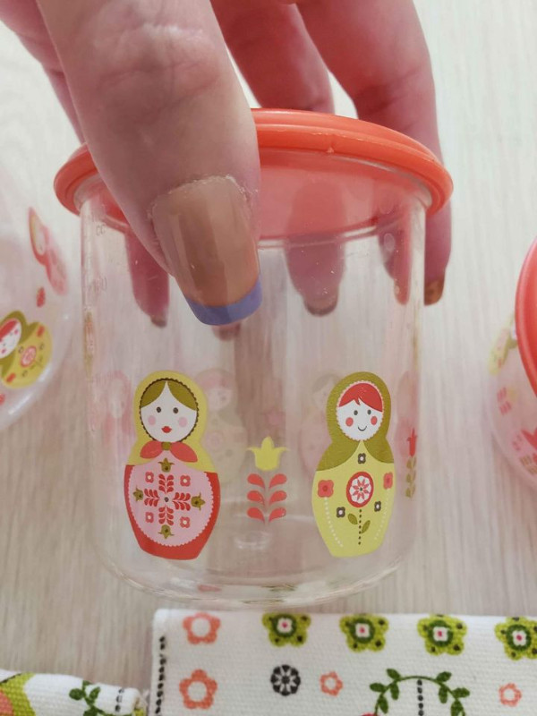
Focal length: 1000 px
farther from camera: the orange plastic lid located at column 311, row 141 or the clear glass container located at column 264, row 387?

In this photo, of the orange plastic lid located at column 311, row 141 and the clear glass container located at column 264, row 387, the more distant one is the clear glass container.

gripper aperture needed for the clear glass container located at column 264, row 387?

The real width of the clear glass container located at column 264, row 387 is roughly 7.1 cm.

How long is the orange plastic lid located at column 311, row 141 in actual size?

The true length of the orange plastic lid located at column 311, row 141, not its pixel size, is 6.5 cm.

